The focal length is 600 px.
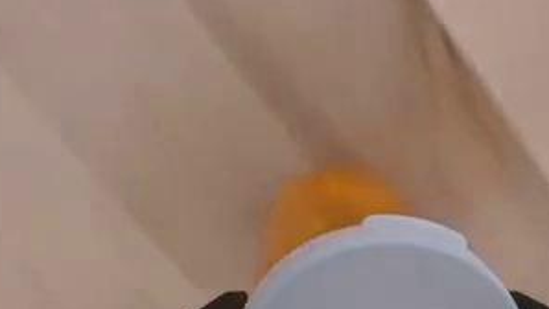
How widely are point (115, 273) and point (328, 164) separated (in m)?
0.06

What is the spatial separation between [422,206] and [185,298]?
6.7 centimetres

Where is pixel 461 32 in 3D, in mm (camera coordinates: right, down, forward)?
(45, -29, 144)

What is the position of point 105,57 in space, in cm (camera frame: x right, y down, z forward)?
(-4.0, -2.3, 14.8)

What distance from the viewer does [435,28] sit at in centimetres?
14.4

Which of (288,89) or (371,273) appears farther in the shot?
(288,89)

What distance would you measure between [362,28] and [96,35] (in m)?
0.06

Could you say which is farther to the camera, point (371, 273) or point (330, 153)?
point (330, 153)

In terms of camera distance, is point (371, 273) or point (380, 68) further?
point (380, 68)

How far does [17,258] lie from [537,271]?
0.449 feet

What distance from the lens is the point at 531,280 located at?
15.3 centimetres

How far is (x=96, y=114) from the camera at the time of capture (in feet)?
0.49

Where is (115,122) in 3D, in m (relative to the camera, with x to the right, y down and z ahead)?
(-0.039, -0.008, 0.151)

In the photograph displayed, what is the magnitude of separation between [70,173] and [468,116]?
0.10 m

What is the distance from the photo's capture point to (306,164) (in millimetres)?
151

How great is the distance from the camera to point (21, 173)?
15.4 cm

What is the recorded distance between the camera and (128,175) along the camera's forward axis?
15.3cm

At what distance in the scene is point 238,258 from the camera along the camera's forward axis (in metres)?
0.16

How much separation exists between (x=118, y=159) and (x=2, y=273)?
0.04 meters

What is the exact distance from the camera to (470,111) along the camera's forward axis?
147 millimetres

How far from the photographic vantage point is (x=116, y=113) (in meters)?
0.15
